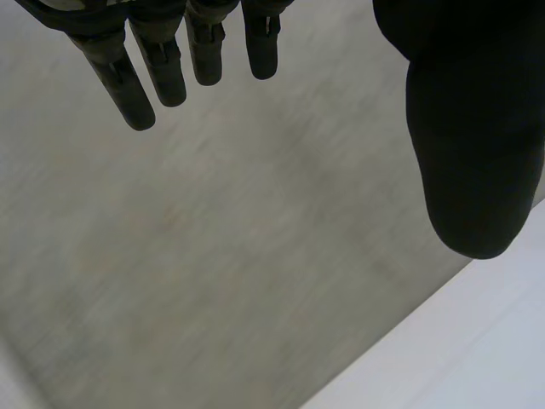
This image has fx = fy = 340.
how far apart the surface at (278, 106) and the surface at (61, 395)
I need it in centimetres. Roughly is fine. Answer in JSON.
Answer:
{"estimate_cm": 62}
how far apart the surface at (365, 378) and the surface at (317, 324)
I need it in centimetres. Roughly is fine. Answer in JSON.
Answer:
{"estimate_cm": 12}
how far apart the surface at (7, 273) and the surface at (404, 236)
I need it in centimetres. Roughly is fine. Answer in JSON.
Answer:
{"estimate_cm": 70}
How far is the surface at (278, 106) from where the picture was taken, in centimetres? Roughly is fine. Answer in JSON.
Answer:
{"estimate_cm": 64}
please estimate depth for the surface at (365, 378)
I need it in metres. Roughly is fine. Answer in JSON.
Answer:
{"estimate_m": 0.54}
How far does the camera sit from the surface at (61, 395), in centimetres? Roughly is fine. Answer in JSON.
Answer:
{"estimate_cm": 53}
